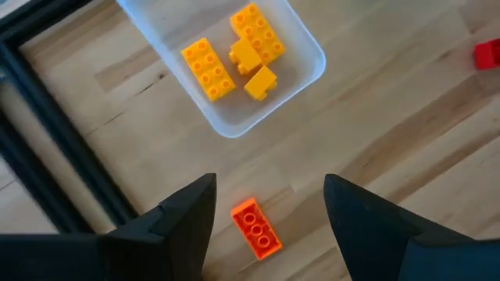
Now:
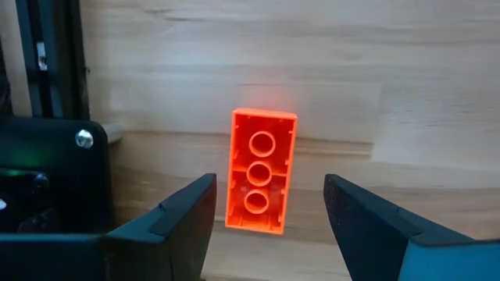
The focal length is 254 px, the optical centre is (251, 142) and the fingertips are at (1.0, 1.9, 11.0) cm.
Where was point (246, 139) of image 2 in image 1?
[242, 221]
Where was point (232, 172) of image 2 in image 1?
[246, 237]
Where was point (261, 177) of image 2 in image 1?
[258, 230]
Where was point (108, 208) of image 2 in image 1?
out of view
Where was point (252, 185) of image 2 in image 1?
[257, 236]
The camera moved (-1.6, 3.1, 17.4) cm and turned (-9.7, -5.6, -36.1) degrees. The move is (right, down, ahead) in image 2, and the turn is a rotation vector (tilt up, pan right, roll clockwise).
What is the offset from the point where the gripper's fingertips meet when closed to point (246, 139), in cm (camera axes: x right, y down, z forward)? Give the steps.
Same point in image 1: (242, 221)
Lens distortion: small
Corrected for the turn = (242, 221) rotated by (9.7, 5.6, 36.1) degrees = (235, 166)
Disparity in y = 166 − 139 = 27 px
Pixels from centre = 166 − 142 = 24 px
Depth = (focal length × move down − pixels from centre × move ahead) / disparity = (254 × 3.1 − 24 × 17.4) / 27 = (787.4 − 417.6) / 27 = 369.8 / 27 = 13.7 cm
Right of the camera = (x − centre x) × depth / focal length = (246 − 251) × 13.7 / 254 = -0.3 cm
Down from the camera = (y − centre y) × depth / focal length = (139 − 142) × 13.7 / 254 = -0.2 cm
From the fingertips = (right, down, depth) − fingertips = (-0.3, -0.2, 13.7) − (1.0, 1.9, 11.0) = (-1.3, -2.1, 2.7) cm
Between the fingers? no
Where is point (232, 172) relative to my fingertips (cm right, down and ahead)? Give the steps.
Same point in image 1: (246, 237)
Lens distortion: small
Corrected for the turn = (246, 237) rotated by (9.7, 5.6, 36.1) degrees = (229, 180)
Disparity in y = 180 − 172 = 8 px, too small to triangulate
Estimated depth ≈ 13.3 cm
Right of the camera = (x − centre x) × depth / focal length = (232 − 251) × 13.3 / 254 = -1.0 cm
Down from the camera = (y − centre y) × depth / focal length = (172 − 142) × 13.3 / 254 = 1.6 cm
From the fingertips = (right, down, depth) − fingertips = (-1.0, 1.6, 13.3) − (1.0, 1.9, 11.0) = (-2.0, -0.3, 2.3) cm
Between the fingers? no
